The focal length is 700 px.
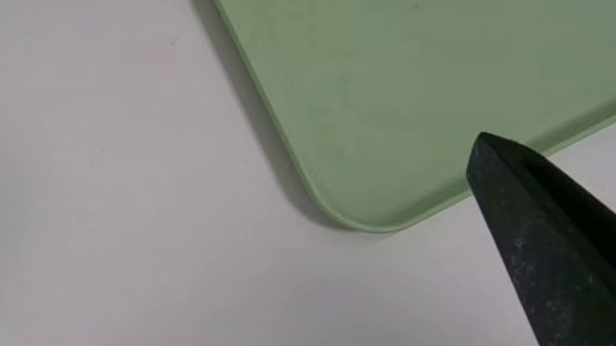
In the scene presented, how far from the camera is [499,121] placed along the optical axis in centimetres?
34.7

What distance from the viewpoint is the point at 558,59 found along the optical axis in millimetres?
359

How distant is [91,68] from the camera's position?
0.297 meters

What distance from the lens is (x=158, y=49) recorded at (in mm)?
307

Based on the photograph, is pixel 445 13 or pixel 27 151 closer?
pixel 27 151

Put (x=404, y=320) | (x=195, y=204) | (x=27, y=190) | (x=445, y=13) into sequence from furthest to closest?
(x=445, y=13) > (x=404, y=320) > (x=195, y=204) > (x=27, y=190)

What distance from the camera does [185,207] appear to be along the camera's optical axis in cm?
30.2

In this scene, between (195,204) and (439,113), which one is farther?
(439,113)

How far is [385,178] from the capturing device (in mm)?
328

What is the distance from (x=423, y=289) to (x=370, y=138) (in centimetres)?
7.1

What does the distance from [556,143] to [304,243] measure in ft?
0.419

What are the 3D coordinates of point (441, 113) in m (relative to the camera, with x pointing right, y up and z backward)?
(0.058, 0.027, -0.339)

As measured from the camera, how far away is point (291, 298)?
31.1cm

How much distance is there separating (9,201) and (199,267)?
87 mm

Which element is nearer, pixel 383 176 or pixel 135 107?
pixel 135 107

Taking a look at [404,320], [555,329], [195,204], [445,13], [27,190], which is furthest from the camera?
[445,13]

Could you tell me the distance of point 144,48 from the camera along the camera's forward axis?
0.305 m

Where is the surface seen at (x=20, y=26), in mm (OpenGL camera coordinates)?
(-126, 65, -291)

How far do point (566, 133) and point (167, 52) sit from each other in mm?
188

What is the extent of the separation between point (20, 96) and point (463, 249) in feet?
0.685

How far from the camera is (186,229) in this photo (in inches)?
11.86

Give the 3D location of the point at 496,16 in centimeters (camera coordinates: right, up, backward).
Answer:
(8.5, 7.3, -35.3)
